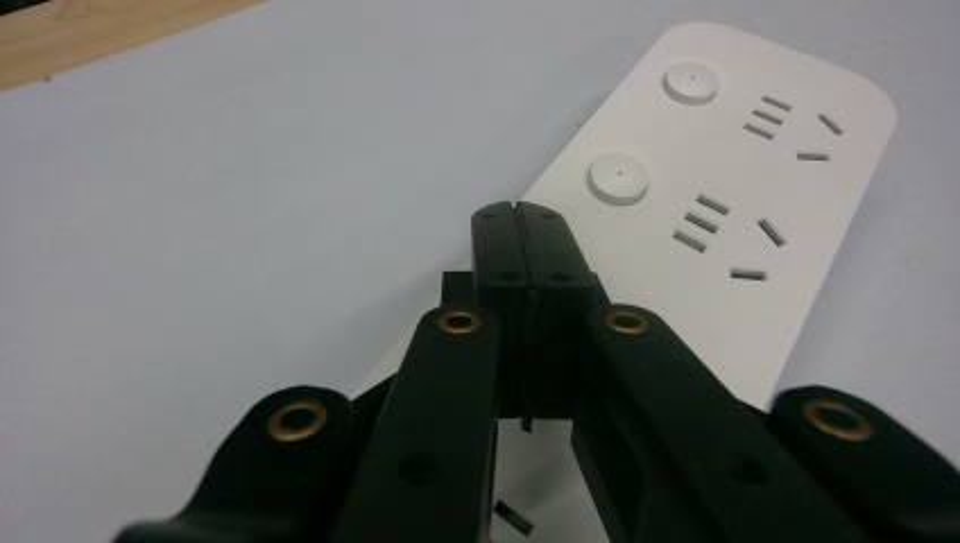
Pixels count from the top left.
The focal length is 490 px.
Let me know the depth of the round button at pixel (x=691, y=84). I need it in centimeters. roughly 13.5 cm
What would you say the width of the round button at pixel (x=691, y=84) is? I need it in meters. roughly 0.015 m
